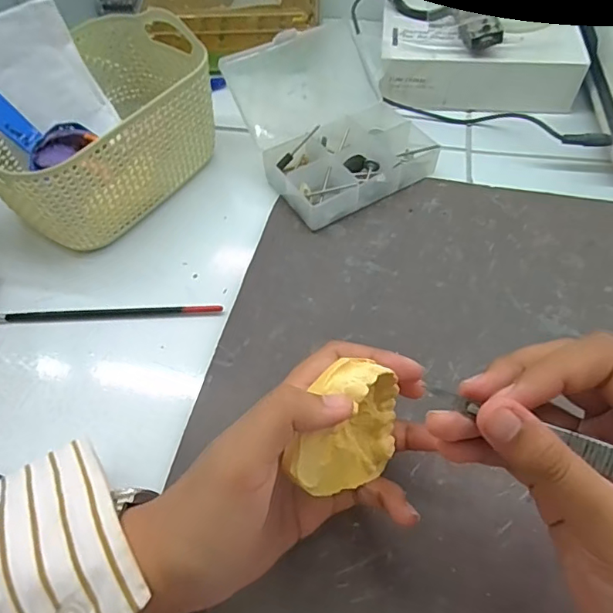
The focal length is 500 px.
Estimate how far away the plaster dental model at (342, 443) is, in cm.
22.3
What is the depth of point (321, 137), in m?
0.351
